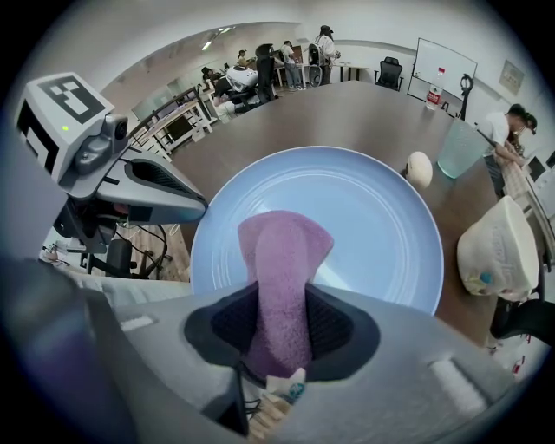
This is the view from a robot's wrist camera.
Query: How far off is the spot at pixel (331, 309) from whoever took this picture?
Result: Approximately 6.2 centimeters
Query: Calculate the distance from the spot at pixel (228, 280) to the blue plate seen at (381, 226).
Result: Approximately 17.5 centimeters
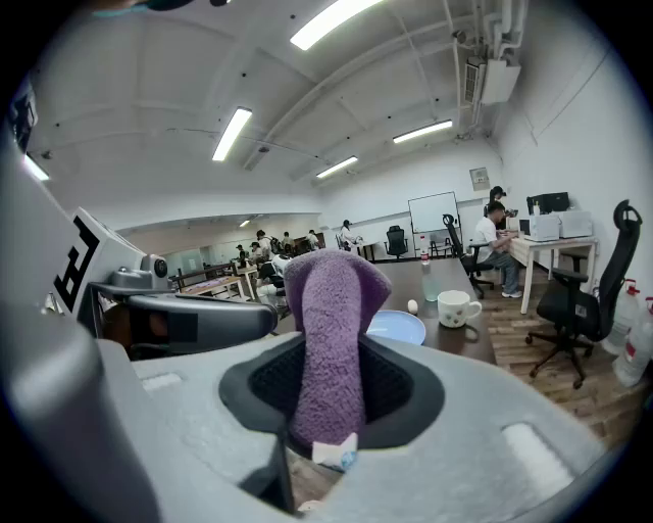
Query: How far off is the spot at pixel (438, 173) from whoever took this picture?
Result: Approximately 340.1 centimeters
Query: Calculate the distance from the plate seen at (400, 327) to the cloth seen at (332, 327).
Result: Approximately 48.8 centimeters
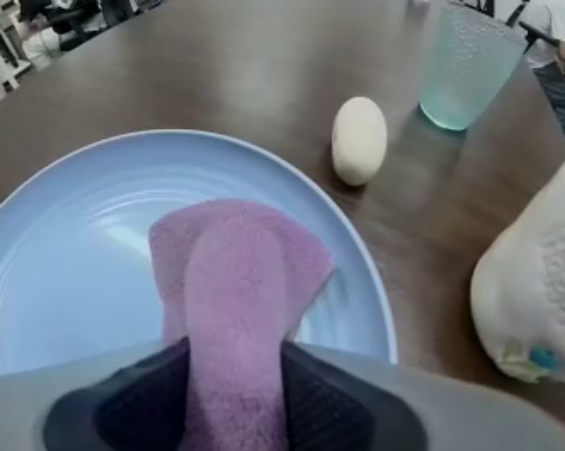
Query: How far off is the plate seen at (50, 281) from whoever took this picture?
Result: Approximately 12.1 centimeters
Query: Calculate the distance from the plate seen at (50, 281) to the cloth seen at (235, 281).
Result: Approximately 12.9 centimeters
